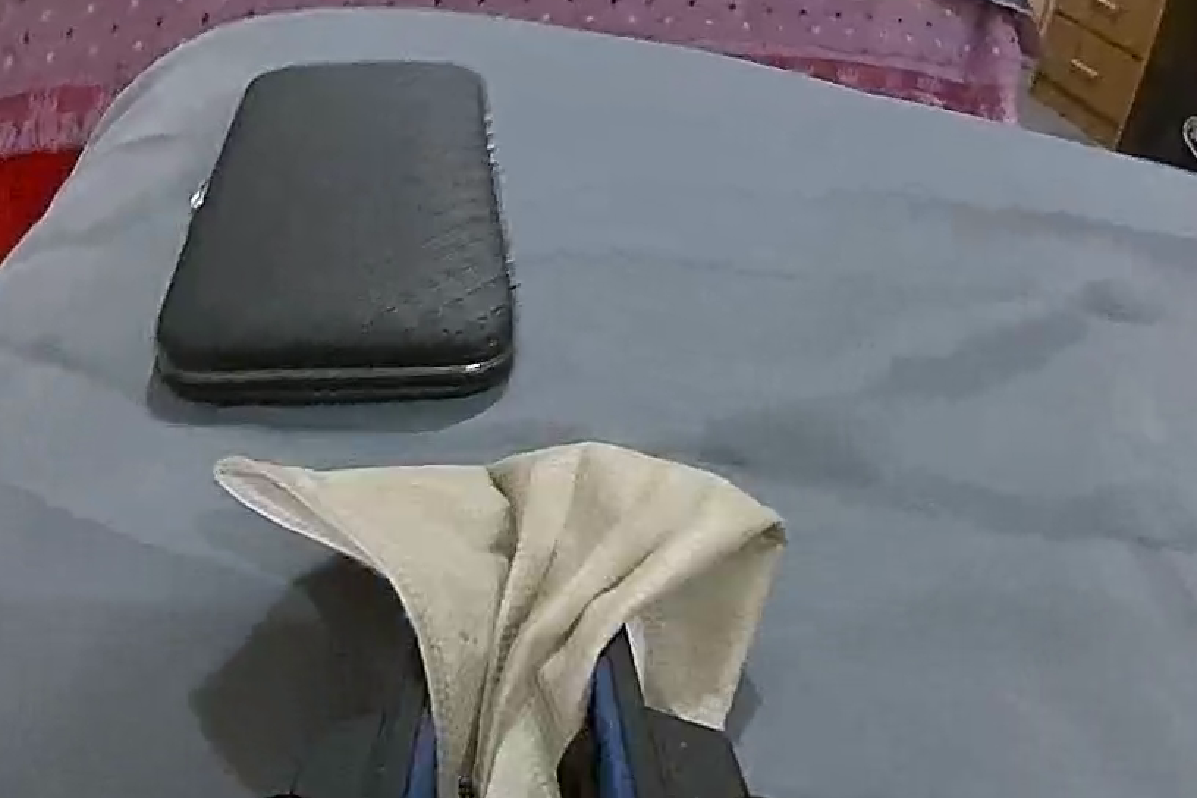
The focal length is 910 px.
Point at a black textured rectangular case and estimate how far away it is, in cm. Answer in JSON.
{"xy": [341, 267], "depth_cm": 20.4}
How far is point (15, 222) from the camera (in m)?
0.941
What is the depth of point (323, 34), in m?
0.328
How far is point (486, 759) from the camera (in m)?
0.101
